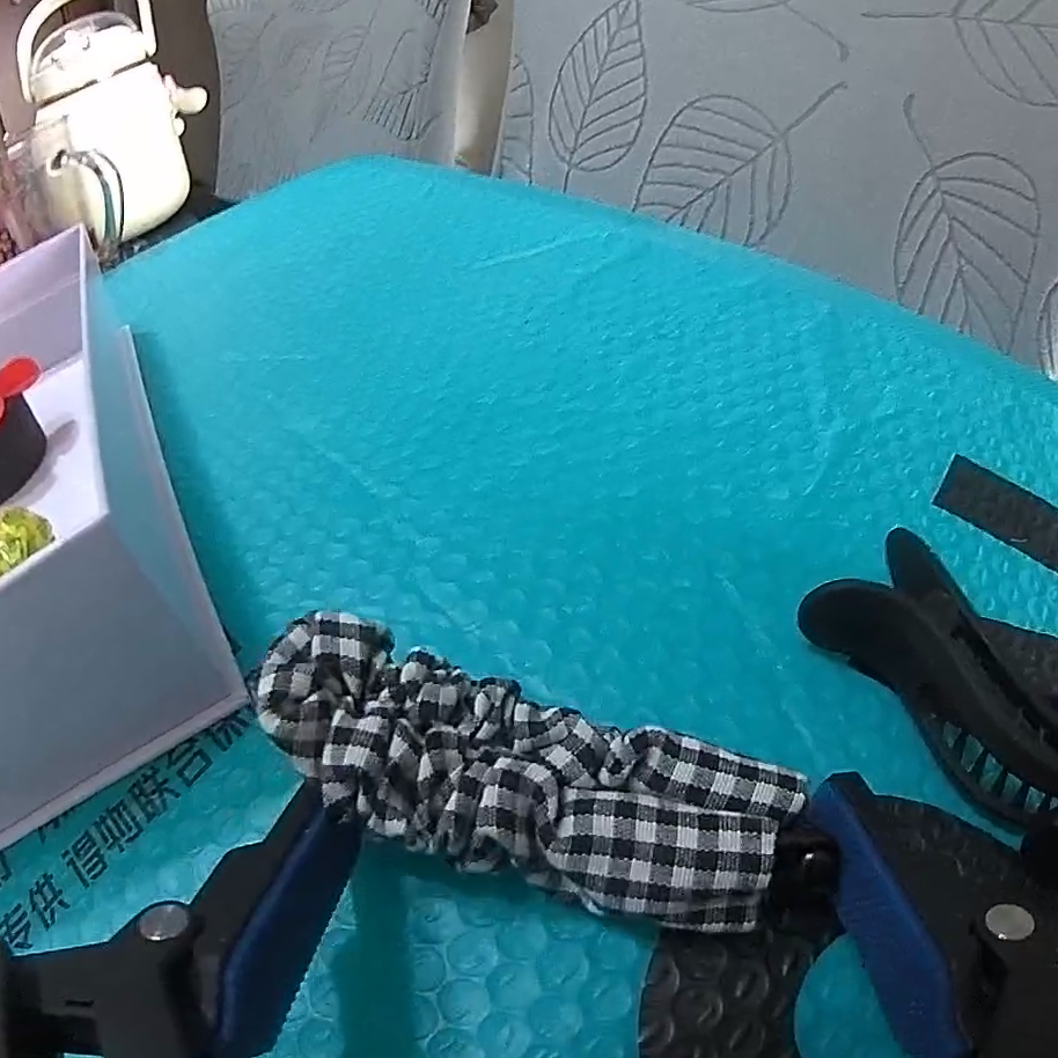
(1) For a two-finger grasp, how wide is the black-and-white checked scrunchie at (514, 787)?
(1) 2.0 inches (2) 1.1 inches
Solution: (2)
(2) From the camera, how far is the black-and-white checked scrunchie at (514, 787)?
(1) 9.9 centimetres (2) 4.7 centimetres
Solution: (1)
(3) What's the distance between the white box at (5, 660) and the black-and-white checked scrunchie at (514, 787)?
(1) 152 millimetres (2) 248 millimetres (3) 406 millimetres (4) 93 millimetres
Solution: (4)
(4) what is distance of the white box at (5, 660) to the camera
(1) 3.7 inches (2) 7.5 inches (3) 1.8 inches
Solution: (1)
